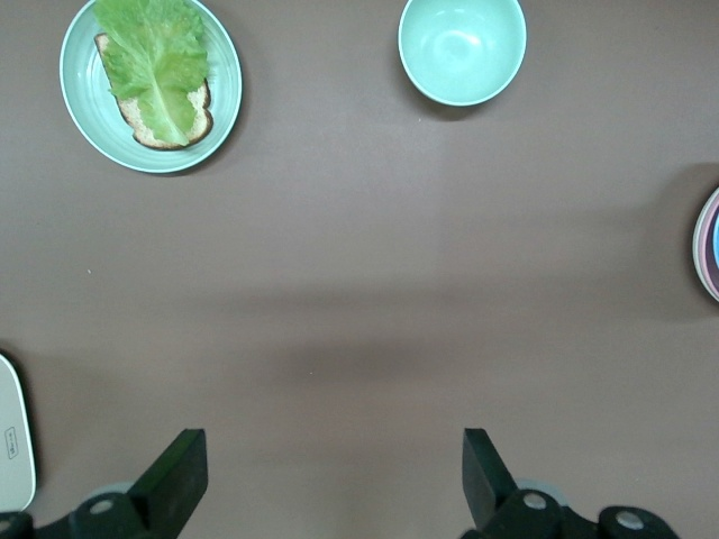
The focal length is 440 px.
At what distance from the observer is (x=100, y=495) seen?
0.348ft

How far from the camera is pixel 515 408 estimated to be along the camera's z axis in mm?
575

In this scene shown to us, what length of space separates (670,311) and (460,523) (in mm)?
401

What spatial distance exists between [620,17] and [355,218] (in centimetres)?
38.5

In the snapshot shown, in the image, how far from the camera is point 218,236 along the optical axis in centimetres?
53.4

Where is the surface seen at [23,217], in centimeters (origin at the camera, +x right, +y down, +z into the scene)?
(-41.5, -7.0, 52.7)

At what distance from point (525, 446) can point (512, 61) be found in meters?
0.481

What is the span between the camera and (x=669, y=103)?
0.517 m

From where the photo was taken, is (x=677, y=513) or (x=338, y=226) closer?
(x=338, y=226)

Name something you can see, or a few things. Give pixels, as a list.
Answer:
- beige plate (12, 432)

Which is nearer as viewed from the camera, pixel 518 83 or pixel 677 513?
pixel 518 83

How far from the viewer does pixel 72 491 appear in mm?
586

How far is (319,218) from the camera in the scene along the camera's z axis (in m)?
0.531

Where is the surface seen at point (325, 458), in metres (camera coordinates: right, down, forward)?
(-0.051, 0.248, 0.583)

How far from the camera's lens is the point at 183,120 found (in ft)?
1.557

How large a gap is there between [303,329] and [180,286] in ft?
0.536

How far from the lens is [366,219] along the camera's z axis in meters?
0.532

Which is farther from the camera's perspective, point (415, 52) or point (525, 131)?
point (525, 131)
